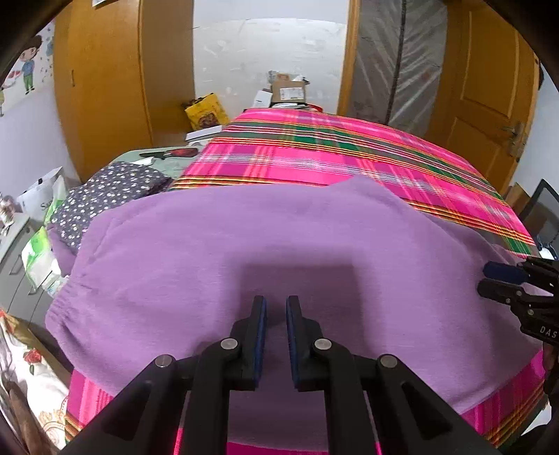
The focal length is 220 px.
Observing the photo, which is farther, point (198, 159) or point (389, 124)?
point (389, 124)

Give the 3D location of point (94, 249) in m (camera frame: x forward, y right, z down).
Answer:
(0.140, -0.163, 0.003)

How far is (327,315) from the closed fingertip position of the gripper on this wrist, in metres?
0.033

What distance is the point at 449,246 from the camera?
16.2 centimetres

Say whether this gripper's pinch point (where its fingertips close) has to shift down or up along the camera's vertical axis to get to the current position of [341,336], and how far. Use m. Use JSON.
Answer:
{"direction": "down", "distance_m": 0.021}

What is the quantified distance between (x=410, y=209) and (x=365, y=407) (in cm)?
18.7

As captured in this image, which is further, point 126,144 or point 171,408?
point 126,144

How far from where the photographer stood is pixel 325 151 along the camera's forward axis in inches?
12.23

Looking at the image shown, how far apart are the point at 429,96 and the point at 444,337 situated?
190.8 cm

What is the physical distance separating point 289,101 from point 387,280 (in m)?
1.215

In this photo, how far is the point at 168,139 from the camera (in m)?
0.968

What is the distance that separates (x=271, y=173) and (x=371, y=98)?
157.6 cm

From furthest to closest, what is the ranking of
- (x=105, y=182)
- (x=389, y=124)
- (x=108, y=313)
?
(x=389, y=124), (x=105, y=182), (x=108, y=313)

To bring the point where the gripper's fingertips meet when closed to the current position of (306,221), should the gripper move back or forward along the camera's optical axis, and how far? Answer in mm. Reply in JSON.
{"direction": "forward", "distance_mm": 41}

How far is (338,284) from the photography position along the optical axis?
14.2 cm

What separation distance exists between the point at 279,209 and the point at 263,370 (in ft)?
0.400

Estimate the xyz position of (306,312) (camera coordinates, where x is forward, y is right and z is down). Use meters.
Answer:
(0.129, 0.018, 0.041)

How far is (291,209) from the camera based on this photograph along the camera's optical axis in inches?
6.93

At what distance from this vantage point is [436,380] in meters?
0.091

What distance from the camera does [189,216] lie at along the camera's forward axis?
16.1cm

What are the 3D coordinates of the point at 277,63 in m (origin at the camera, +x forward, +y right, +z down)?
(0.939, 0.001, -1.085)

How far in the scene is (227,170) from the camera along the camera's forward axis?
256 millimetres

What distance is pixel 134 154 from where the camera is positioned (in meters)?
0.606

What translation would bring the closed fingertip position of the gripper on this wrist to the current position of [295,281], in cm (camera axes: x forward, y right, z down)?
(1.1, 1.2, -1.1)

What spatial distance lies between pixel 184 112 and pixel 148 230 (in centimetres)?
130.8

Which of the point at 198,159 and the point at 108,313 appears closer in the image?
the point at 108,313

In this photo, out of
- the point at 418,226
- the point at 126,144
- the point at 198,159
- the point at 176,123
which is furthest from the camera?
the point at 176,123
